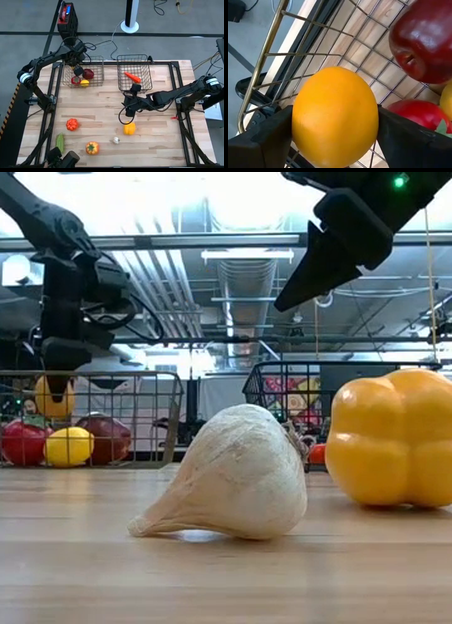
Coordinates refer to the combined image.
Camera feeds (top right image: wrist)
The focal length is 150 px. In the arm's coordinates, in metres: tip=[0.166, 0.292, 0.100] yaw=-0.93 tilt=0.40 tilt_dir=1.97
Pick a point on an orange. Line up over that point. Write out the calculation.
Orange: at (335, 117)
Where the gripper would land: (333, 112)
Error right in the image ≈ 0.010 m
Error up in the image ≈ 0.011 m (measured parallel to the ground, though from here the point appears below the landing spot)
Image right, in the arm's axes = (cos(yaw), sin(yaw)) = (cos(-0.93), sin(-0.93)) = (0.598, -0.802)
Image up, in the arm's axes = (-sin(yaw), cos(yaw)) = (0.802, 0.598)
Move = error right · image right + error up · image up = 0.010 · (0.598, -0.802) + 0.011 · (0.802, 0.598) = (0.015, -0.001) m
Goal = tip + move = (0.166, 0.292) + (0.015, -0.001) = (0.181, 0.291) m
Length of the move = √(0.015² + (-0.001)²) = 0.015 m
Lined up to begin with (within 0.02 m)? 0.015 < 0.02, so yes
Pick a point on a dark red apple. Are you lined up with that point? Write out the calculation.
Dark red apple: at (433, 37)
Where the gripper would land: (333, 112)
Error right in the image ≈ 0.060 m
Error up in the image ≈ 0.052 m
Image right, in the arm's axes = (cos(yaw), sin(yaw)) = (cos(-0.93), sin(-0.93)) = (0.598, -0.802)
Image up, in the arm's axes = (-sin(yaw), cos(yaw)) = (0.802, 0.598)
Move = error right · image right + error up · image up = 0.060 · (0.598, -0.802) + 0.052 · (0.802, 0.598) = (0.078, -0.017) m
Goal = tip + move = (0.166, 0.292) + (0.078, -0.017) = (0.244, 0.275) m
Length of the move = √(0.078² + (-0.017)²) = 0.080 m
Lined up (within 0.02 m)? 0.080 ≥ 0.02, so no
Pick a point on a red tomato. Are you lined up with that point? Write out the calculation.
Red tomato: at (416, 114)
Where the gripper would land: (333, 112)
Error right in the image ≈ 0.064 m
Error up in the image ≈ -0.016 m
Image right, in the arm's axes = (cos(yaw), sin(yaw)) = (cos(-0.93), sin(-0.93)) = (0.598, -0.802)
Image up, in the arm's axes = (-sin(yaw), cos(yaw)) = (0.802, 0.598)
Move = error right · image right + error up · image up = 0.064 · (0.598, -0.802) + (-0.016) · (0.802, 0.598) = (0.025, -0.061) m
Goal = tip + move = (0.166, 0.292) + (0.025, -0.061) = (0.191, 0.231) m
Length of the move = √(0.025² + (-0.061)²) = 0.066 m
Lined up (within 0.02 m)? 0.066 ≥ 0.02, so no
